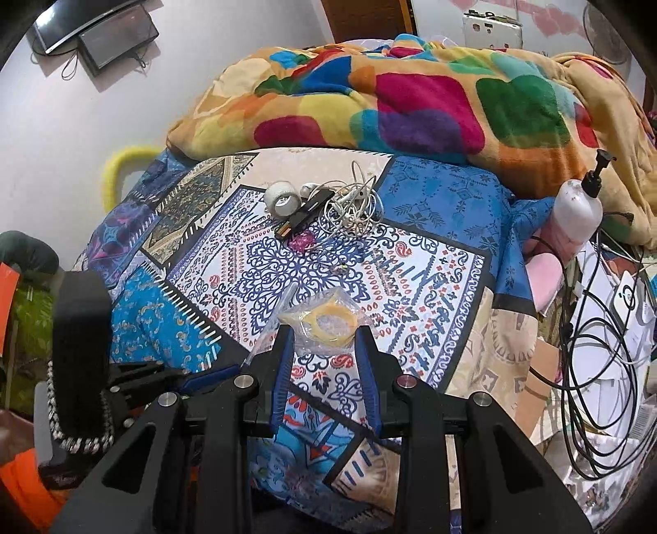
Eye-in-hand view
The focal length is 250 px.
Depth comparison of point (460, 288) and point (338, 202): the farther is point (338, 202).
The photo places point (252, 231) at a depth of 28.9 centimetres.
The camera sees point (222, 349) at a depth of 22.0 centimetres.
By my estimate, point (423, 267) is 20.4 centimetres from the camera.
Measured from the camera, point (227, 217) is 31.8 centimetres away.
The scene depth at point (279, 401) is 7.6 centimetres.
